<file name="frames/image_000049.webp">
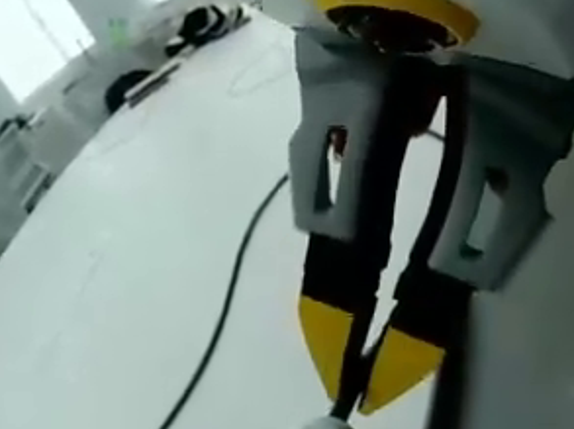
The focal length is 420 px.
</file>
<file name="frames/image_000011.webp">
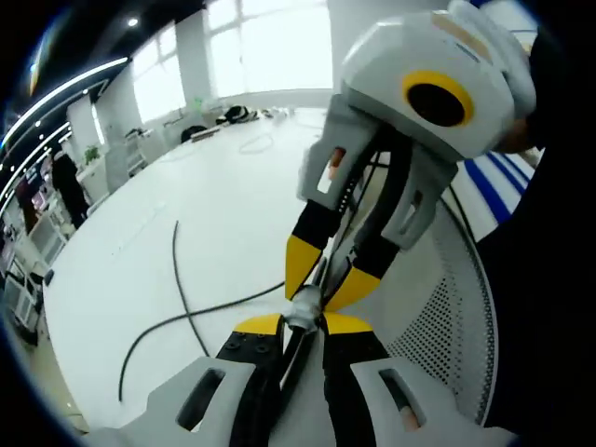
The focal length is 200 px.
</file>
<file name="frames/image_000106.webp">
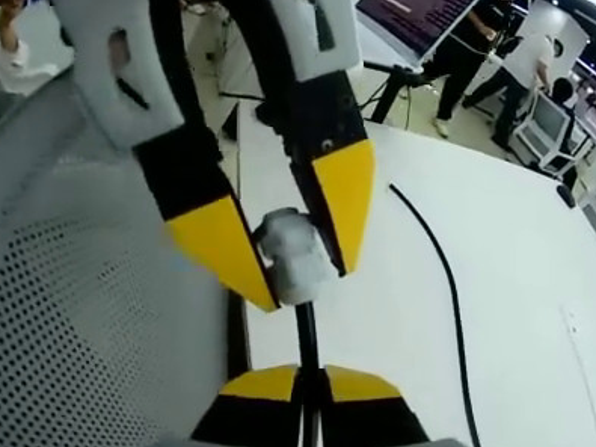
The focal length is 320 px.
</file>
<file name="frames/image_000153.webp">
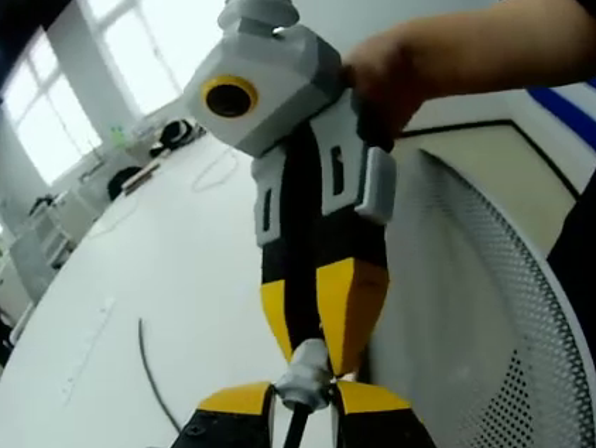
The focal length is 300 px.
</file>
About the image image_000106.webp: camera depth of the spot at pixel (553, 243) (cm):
57.8
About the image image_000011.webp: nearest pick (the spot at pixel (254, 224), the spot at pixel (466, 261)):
spot at pixel (466, 261)
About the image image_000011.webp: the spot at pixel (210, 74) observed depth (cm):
188.8
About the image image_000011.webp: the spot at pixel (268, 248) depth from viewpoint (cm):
41.4
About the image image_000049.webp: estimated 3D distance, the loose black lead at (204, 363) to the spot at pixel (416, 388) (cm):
21.9
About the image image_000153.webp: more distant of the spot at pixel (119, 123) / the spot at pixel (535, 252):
spot at pixel (119, 123)
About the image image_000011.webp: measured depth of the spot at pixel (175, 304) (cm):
31.0
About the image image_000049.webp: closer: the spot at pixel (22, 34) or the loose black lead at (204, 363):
loose black lead at (204, 363)
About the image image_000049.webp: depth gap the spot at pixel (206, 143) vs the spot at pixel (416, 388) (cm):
49.5
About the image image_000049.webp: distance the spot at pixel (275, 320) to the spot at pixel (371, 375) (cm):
28.1
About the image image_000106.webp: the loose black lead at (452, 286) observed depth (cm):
39.4
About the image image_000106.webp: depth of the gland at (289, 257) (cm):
10.0
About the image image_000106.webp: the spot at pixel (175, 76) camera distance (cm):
7.5
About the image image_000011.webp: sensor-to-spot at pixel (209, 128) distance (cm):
144.1
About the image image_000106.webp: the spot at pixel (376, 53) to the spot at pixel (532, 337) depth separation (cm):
12.5
